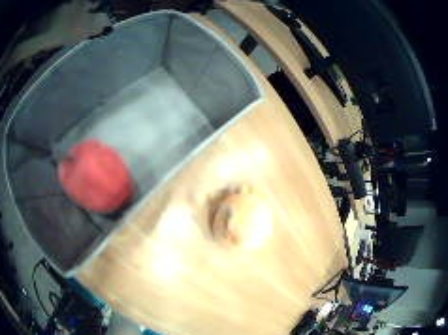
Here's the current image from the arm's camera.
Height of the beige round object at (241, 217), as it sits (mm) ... 111
